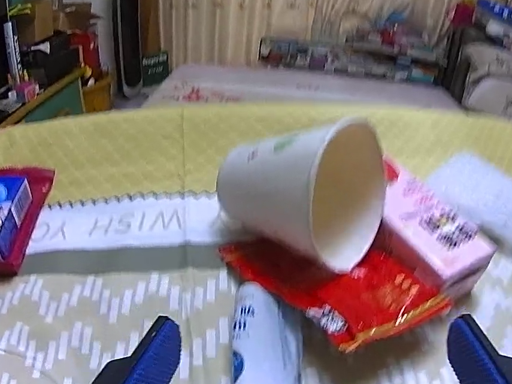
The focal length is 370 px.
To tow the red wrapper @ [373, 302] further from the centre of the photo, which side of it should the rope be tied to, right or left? right
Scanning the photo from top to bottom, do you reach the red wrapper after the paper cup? yes
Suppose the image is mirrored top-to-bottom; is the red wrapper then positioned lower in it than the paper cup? no
